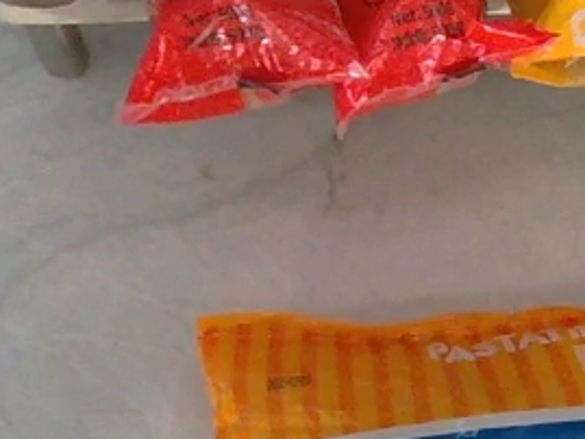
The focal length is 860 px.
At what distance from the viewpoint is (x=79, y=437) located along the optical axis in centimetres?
33.6

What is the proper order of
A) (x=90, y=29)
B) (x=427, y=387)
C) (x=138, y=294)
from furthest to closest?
(x=90, y=29), (x=138, y=294), (x=427, y=387)

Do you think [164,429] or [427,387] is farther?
[164,429]

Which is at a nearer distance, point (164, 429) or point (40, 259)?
point (164, 429)

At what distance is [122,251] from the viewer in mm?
375

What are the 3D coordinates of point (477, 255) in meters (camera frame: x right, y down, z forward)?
(0.081, 0.016, 0.371)

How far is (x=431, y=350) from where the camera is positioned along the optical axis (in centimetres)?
30.8

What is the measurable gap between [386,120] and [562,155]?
3.33 inches

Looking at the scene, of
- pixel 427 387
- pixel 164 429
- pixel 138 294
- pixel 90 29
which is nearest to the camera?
pixel 427 387

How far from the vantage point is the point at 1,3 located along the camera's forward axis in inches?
14.30

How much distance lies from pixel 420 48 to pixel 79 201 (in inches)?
6.78

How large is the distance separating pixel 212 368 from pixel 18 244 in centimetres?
11.7

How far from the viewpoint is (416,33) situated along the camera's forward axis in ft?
0.987

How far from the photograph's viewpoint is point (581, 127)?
403 millimetres

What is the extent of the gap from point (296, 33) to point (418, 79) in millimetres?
48

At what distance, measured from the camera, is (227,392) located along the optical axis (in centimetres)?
30.8

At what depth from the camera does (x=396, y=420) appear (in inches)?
11.19

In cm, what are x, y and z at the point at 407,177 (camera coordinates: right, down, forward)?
(5.3, -2.0, 39.1)

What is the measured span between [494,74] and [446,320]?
15.3 cm

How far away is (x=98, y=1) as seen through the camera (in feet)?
1.185

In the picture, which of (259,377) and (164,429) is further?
(164,429)

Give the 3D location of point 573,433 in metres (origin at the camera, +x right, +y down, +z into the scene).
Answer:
(0.091, 0.070, 0.274)

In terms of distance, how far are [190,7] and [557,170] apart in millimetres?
194
